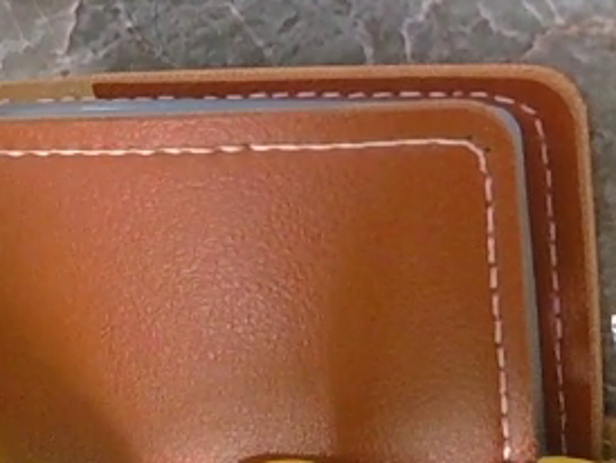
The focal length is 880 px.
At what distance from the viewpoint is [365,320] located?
8.8 cm

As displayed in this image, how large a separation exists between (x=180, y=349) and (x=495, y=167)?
39mm

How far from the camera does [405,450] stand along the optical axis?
9.3 centimetres

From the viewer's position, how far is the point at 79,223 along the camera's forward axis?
9.3cm

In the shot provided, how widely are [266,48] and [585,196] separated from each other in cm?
4.3

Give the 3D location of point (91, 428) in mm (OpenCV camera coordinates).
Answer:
(-24, 22, 104)

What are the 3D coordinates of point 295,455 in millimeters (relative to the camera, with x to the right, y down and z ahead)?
(-1, 24, 97)

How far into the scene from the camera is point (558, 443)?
0.308ft

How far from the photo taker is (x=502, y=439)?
0.293 feet

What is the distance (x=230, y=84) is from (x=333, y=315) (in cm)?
2.8

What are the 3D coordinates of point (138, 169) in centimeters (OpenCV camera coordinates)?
(-1.6, -0.6, 8.9)

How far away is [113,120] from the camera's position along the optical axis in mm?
88

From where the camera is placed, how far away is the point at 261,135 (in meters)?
0.084

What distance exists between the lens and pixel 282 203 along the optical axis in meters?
0.086

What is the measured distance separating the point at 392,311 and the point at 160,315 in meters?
0.025

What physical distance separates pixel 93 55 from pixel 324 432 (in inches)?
2.44

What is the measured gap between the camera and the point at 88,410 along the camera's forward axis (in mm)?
103
